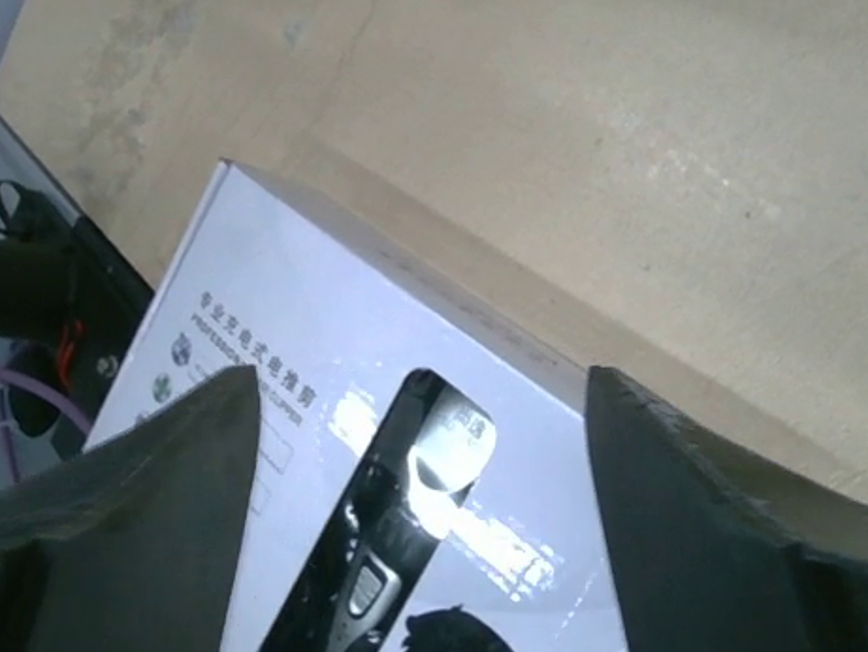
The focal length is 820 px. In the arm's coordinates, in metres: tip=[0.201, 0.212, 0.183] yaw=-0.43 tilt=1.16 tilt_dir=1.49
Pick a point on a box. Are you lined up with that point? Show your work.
Box: at (417, 398)
Where the gripper would land if lowered vertically: (741, 409)
Gap right in the picture: about -0.093 m
Gap up in the picture: about 0.004 m
Picture right, in the arm's axes = (cos(yaw), sin(yaw)) = (cos(-0.43), sin(-0.43)) = (0.909, -0.417)
Picture up, in the arm's axes = (-sin(yaw), cos(yaw)) = (0.417, 0.909)
Move = gap right * picture right + gap up * picture up = -0.093 * (0.909, -0.417) + 0.004 * (0.417, 0.909) = (-0.083, 0.042) m
Target = tip + move = (0.201, 0.212) + (-0.083, 0.042) = (0.118, 0.254) m
Length of the move = sqrt((-0.083)^2 + 0.042^2) = 0.093 m
Lined up (within 0.02 m)? 0.093 >= 0.02, so no
